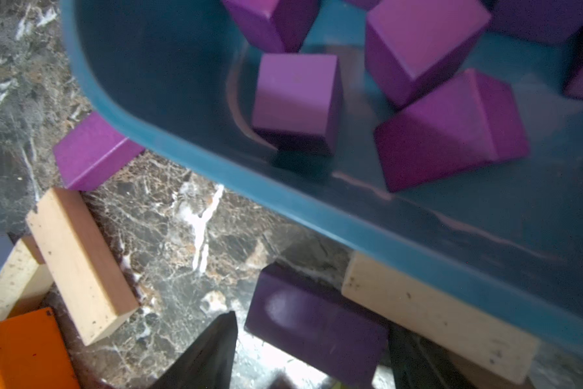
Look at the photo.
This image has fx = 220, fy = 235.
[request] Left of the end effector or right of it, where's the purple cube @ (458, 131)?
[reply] right
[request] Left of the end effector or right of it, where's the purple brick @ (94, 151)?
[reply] left
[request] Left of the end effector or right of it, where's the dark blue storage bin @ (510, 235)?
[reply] right
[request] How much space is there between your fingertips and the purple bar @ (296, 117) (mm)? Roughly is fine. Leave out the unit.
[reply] 81
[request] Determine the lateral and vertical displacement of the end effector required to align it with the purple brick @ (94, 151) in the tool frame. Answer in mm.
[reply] left by 128, up by 55
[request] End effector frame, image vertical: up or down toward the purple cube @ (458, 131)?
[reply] up
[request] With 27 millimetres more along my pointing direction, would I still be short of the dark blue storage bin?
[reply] no
